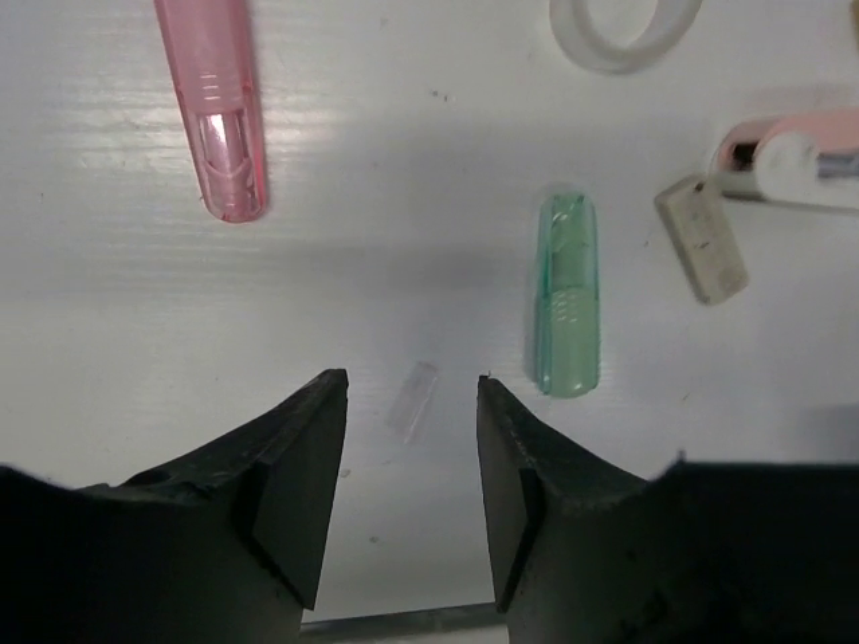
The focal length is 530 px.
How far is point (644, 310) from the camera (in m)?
0.232
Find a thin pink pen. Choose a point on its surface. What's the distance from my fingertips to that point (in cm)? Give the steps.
Where the fingertips would meet: at (408, 385), depth ≈ 14.9 cm
Thin pink pen: at (207, 32), depth ≈ 16.6 cm
Ahead = object depth - fingertip depth = 16.6 - 14.9 = 1.7 cm
Right of the fingertips ≈ -6.5 cm
Down from the fingertips ≈ -11.0 cm
Total distance = sqrt(ahead^2 + right^2 + down^2) = sqrt(1.7^2 + (-6.5)^2 + (-11.0)^2) = 12.9 cm
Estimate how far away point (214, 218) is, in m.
0.193
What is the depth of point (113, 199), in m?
0.185
